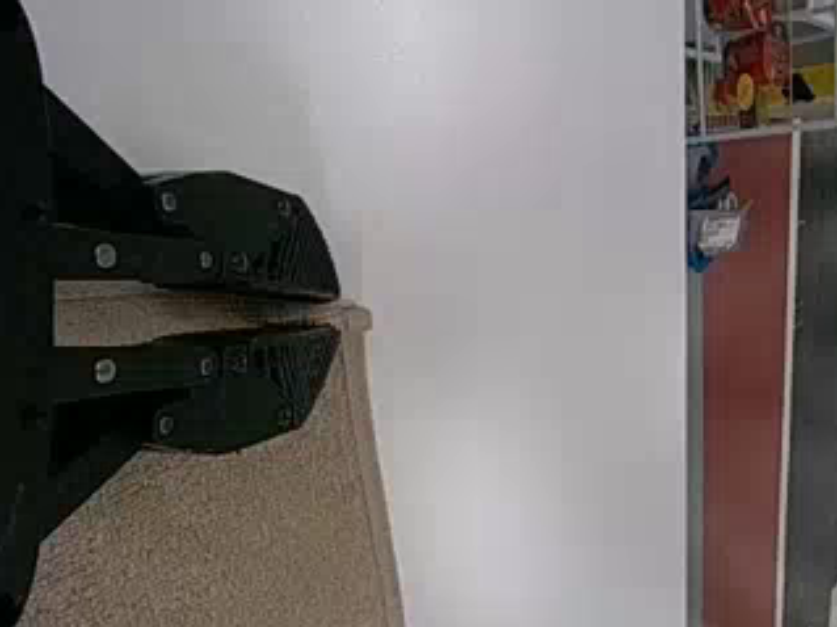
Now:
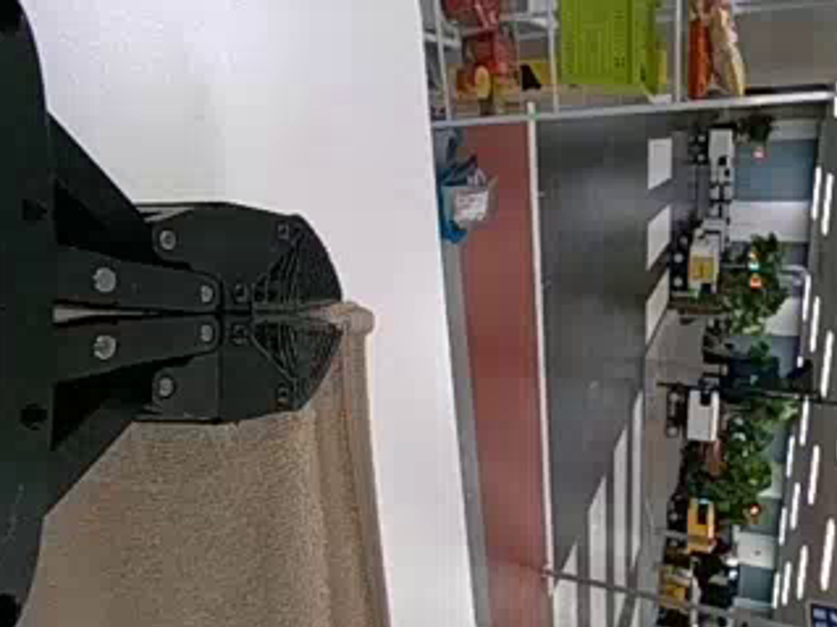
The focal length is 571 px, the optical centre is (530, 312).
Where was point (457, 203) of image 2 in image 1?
[705, 228]
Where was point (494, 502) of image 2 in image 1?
[717, 560]
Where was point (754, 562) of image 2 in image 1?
out of view
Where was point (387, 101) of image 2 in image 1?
[631, 80]
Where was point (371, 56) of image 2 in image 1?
[614, 22]
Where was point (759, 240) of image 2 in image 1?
out of view
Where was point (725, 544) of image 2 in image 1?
out of view
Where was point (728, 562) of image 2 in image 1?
out of view
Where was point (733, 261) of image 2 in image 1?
out of view
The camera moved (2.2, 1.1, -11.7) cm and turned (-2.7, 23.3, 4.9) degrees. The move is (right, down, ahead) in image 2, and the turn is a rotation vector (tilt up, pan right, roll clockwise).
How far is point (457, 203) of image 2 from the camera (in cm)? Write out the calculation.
Same point in image 1: (705, 228)
Lens distortion: small
Without the rotation = (705, 228) rotated by (2.7, -23.3, -4.9) degrees = (459, 199)
Disparity in y = 199 - 203 = -4 px, too small to triangulate
Depth by eye: about 205.0 cm
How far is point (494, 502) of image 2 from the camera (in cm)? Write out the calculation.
Same point in image 1: (717, 560)
Lens distortion: small
Without the rotation = (717, 560) rotated by (2.7, -23.3, -4.9) degrees = (495, 511)
Disparity in y = 511 - 502 = 9 px, too small to triangulate
Depth by eye: about 297.7 cm
